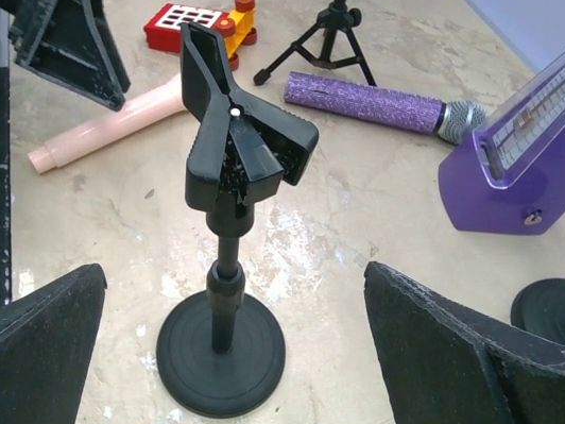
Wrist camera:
Euclidean the surface at (550, 176)–the surface at (434, 317):
16.2 inches
the surface at (550, 176) depth (from camera):
17.7 inches
the surface at (65, 217) depth (from camera):
17.5 inches
